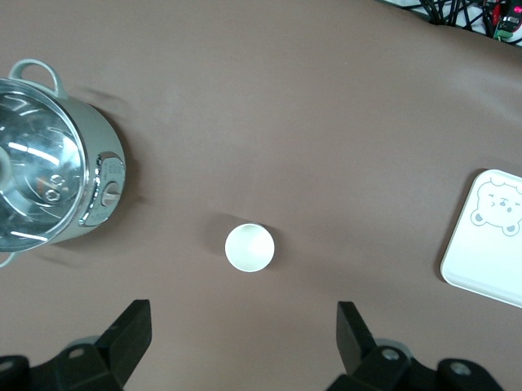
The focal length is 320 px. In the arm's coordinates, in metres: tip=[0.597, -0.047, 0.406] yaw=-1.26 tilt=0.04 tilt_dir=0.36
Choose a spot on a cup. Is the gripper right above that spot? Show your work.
Cup: pixel (249, 244)
Spot straight below the gripper: (257, 228)
Offset right in the image ≈ -0.014 m
Offset up in the image ≈ -0.025 m
Image right, in the arm's axes = (cos(yaw), sin(yaw)) = (cos(-1.26), sin(-1.26)) = (0.306, -0.952)
Image up, in the arm's axes = (-sin(yaw), cos(yaw)) = (0.952, 0.306)
Move = offset right * image right + offset up * image up = -0.014 * (0.306, -0.952) + (-0.025) * (0.952, 0.306) = (-0.028, 0.006) m
Target = tip + move = (0.597, -0.047) + (-0.028, 0.006) = (0.569, -0.041) m
Distance to move = sqrt((-0.028)^2 + 0.006^2) = 0.029 m
Lined up (within 0.02 m)? 0.029 >= 0.02, so no
